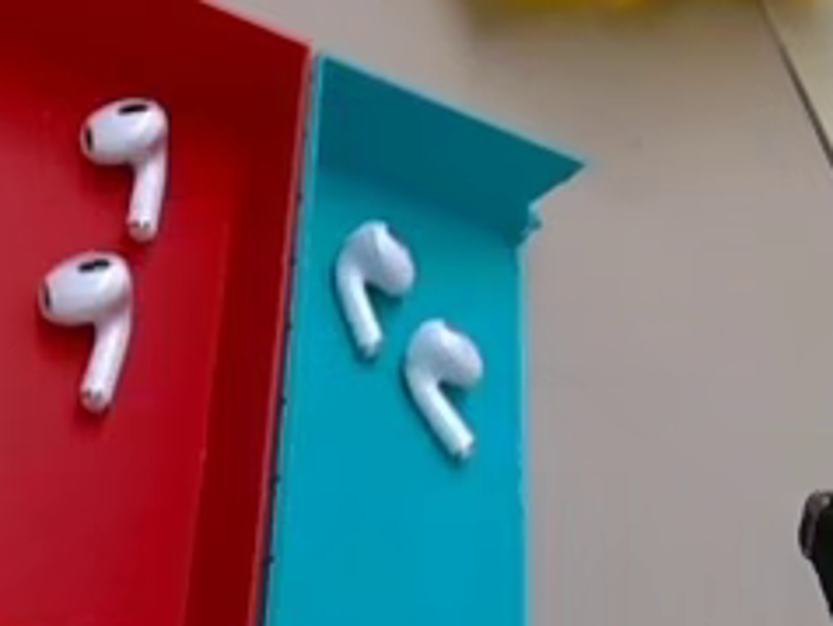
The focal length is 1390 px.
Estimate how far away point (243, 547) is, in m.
0.249
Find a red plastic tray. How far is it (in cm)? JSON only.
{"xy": [113, 564], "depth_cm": 25.8}
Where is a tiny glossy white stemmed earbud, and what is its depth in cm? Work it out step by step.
Location: (439, 361)
Edge pixels: (442, 323), (442, 445)
Size in the image = 445 - 323 = 122 px
Actual size ≈ 2.7 cm
Distance from the camera = focal length * actual size / size in the image = 1390 * 2.7 / 122 = 30.8 cm
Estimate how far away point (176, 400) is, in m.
0.281
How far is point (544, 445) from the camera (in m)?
0.320
